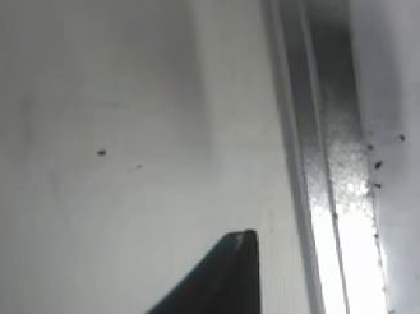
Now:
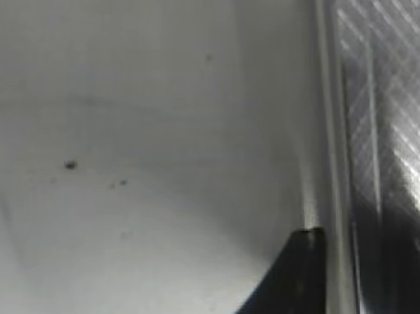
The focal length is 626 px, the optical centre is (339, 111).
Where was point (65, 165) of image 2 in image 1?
[96, 152]
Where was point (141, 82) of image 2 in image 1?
[148, 89]
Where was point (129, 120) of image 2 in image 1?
[141, 118]
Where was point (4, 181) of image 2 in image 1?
[53, 165]
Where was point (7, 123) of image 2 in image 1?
[54, 121]
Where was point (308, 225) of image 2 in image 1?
moved
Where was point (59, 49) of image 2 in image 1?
[90, 67]
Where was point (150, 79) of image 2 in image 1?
[154, 87]
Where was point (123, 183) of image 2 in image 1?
[138, 166]
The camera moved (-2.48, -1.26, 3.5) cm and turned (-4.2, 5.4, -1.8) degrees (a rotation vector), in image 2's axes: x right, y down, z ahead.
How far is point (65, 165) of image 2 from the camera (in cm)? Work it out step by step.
In image 1: (96, 152)
Lens distortion: small
Without the rotation = (96, 152) rotated by (4.2, -5.4, 1.8) degrees = (25, 98)
Parallax in y = 98 − 165 = -67 px
Pixels from centre = 98 − 111 = -13 px
Depth = (focal length × move down − pixels from centre × move ahead) / parallax = (626 × (-1.26) − (-13) × 3.5) / (-67) = (-788.76 − (-45.5)) / (-67) = -743.26 / (-67) = 11.1 cm
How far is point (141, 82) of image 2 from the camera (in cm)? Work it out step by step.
In image 1: (148, 89)
Lens distortion: small
Without the rotation = (148, 89) rotated by (4.2, -5.4, 1.8) degrees = (82, 34)
Parallax in x = 82 − 141 = -59 px
Pixels from centre = 82 − 339 = -257 px
Depth = (focal length × move right − pixels from centre × move ahead) / parallax = (626 × (-2.48) − (-257) × 3.5) / (-59) = (-1552.48 − (-899.5)) / (-59) = -652.98 / (-59) = 11.1 cm
